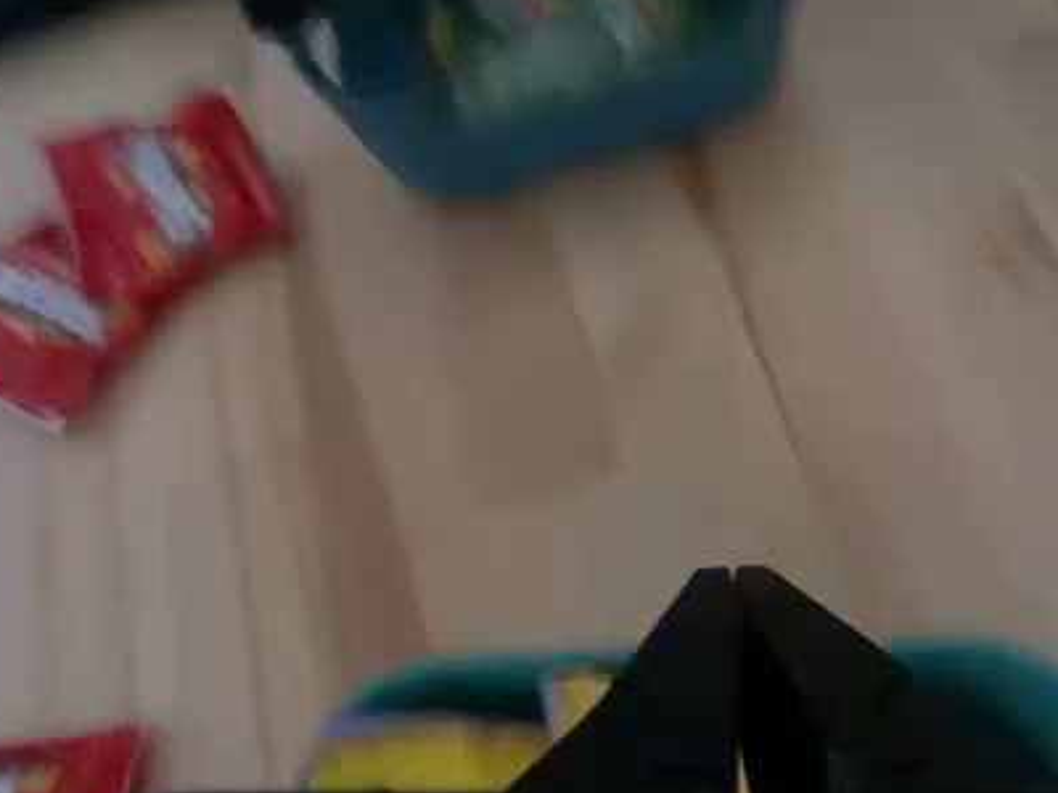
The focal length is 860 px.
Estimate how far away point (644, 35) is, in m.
0.251
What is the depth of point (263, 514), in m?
0.255
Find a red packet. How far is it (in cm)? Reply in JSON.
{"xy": [170, 191], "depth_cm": 29.8}
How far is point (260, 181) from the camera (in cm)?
29.8
